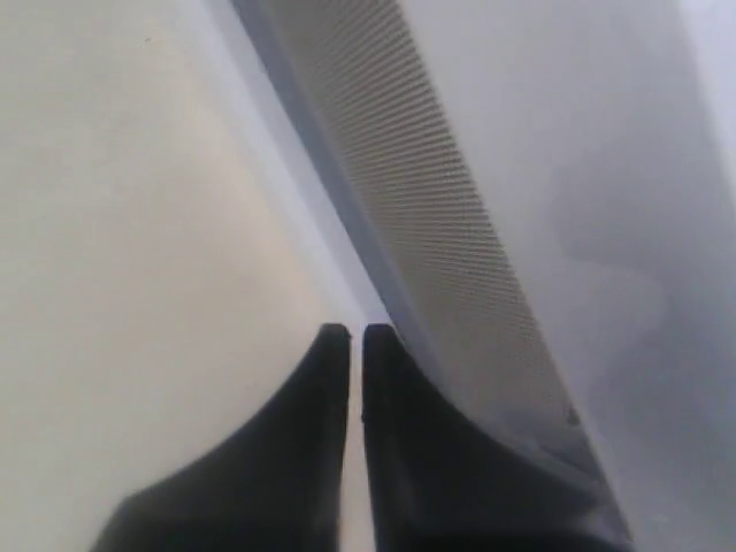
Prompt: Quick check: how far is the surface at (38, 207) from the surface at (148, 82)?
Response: 8.0 cm

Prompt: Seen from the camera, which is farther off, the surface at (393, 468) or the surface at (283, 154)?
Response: the surface at (283, 154)

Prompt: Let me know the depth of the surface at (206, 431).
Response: 29.7 cm

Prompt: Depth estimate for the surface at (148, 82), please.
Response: 28.6 cm

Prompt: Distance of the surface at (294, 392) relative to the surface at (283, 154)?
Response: 23.0 cm

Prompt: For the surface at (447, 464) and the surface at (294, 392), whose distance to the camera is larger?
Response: the surface at (294, 392)

